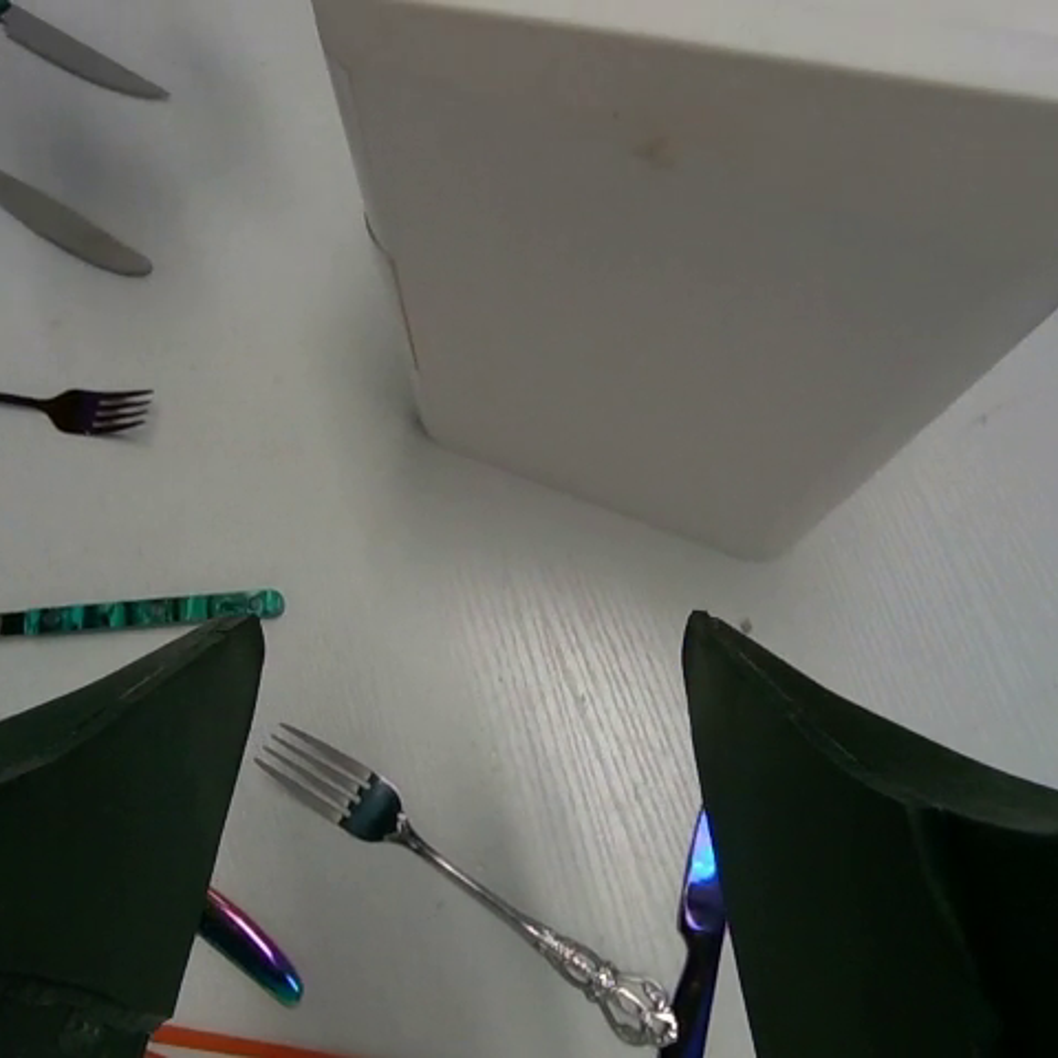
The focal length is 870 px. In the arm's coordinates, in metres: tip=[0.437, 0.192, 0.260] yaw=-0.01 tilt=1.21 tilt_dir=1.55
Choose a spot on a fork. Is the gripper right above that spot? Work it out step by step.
Fork: pixel (327, 781)
Spot straight below the gripper: (484, 754)
Error right in the image ≈ -0.068 m
Error up in the image ≈ -0.012 m
Image right, in the arm's axes = (cos(yaw), sin(yaw)) = (cos(-0.01), sin(-0.01)) = (1.000, -0.010)
Image up, in the arm's axes = (-sin(yaw), cos(yaw)) = (0.010, 1.000)
Move = error right * image right + error up * image up = -0.068 * (1.000, -0.010) + (-0.012) * (0.010, 1.000) = (-0.068, -0.011) m
New position = tip + move = (0.437, 0.192) + (-0.068, -0.011) = (0.369, 0.181) m
Distance to move = sqrt((-0.068)^2 + (-0.011)^2) = 0.069 m
Lined up (within 0.02 m)? 0.069 >= 0.02, so no
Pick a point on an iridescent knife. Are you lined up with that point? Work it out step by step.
Iridescent knife: pixel (699, 904)
Spot straight below the gripper: (484, 754)
Error right in the image ≈ 0.092 m
Error up in the image ≈ -0.061 m
Image right, in the arm's axes = (cos(yaw), sin(yaw)) = (cos(-0.01), sin(-0.01)) = (1.000, -0.010)
Image up, in the arm's axes = (-sin(yaw), cos(yaw)) = (0.010, 1.000)
Move = error right * image right + error up * image up = 0.092 * (1.000, -0.010) + (-0.061) * (0.010, 1.000) = (0.091, -0.062) m
New position = tip + move = (0.437, 0.192) + (0.091, -0.062) = (0.528, 0.130) m
Distance to move = sqrt(0.091^2 + (-0.062)^2) = 0.110 m
Lined up (within 0.02 m)? 0.110 >= 0.02, so no
